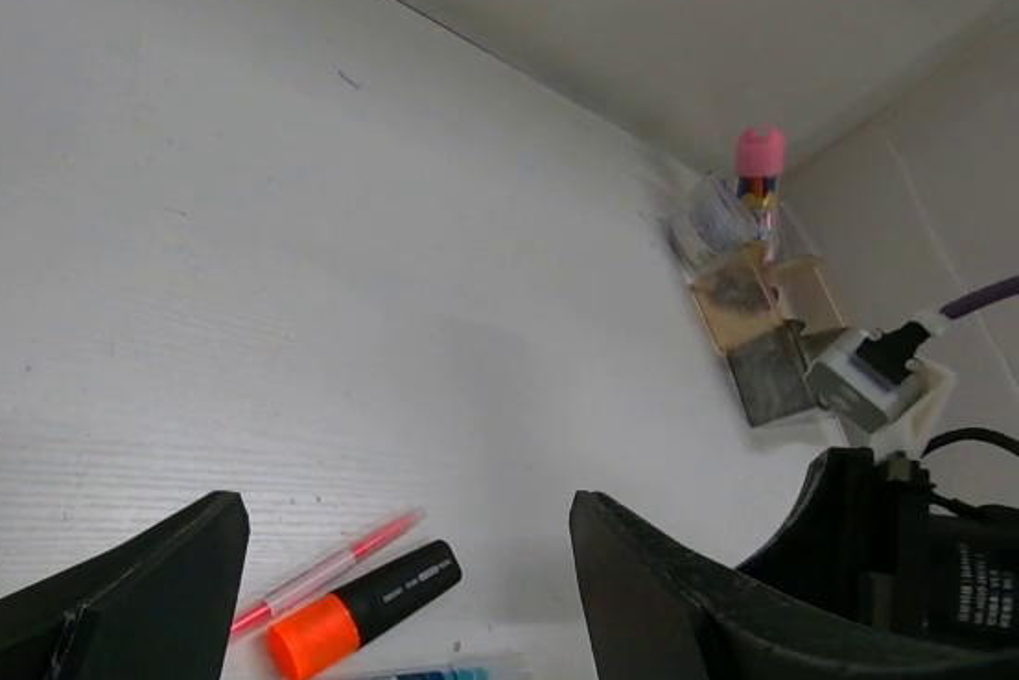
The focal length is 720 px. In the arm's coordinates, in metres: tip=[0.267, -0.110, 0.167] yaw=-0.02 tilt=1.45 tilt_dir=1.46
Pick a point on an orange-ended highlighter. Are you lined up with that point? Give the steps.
Orange-ended highlighter: pixel (352, 614)
Spot straight below the gripper: (161, 656)
Offset right in the picture ~ 0.069 m
Offset up in the picture ~ 0.022 m
Picture right, in the arm's axes = (cos(yaw), sin(yaw)) = (cos(-0.02), sin(-0.02)) = (1.000, -0.020)
Picture up, in the arm's axes = (-sin(yaw), cos(yaw)) = (0.020, 1.000)
Move = offset right * picture right + offset up * picture up = 0.069 * (1.000, -0.020) + 0.022 * (0.020, 1.000) = (0.069, 0.021) m
New position = tip + move = (0.267, -0.110) + (0.069, 0.021) = (0.336, -0.089) m
Length of the move = sqrt(0.069**2 + 0.021**2) = 0.072 m
Lined up (within 0.02 m)? 0.072 >= 0.02, so no
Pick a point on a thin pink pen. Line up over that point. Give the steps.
Thin pink pen: pixel (312, 581)
Spot straight below the gripper: (161, 656)
Offset right in the picture ~ 0.055 m
Offset up in the picture ~ 0.037 m
Picture right, in the arm's axes = (cos(yaw), sin(yaw)) = (cos(-0.02), sin(-0.02)) = (1.000, -0.020)
Picture up, in the arm's axes = (-sin(yaw), cos(yaw)) = (0.020, 1.000)
Move = offset right * picture right + offset up * picture up = 0.055 * (1.000, -0.020) + 0.037 * (0.020, 1.000) = (0.056, 0.036) m
New position = tip + move = (0.267, -0.110) + (0.056, 0.036) = (0.323, -0.074) m
Length of the move = sqrt(0.056**2 + 0.036**2) = 0.067 m
Lined up before moving (within 0.02 m)? 0.067 >= 0.02, so no
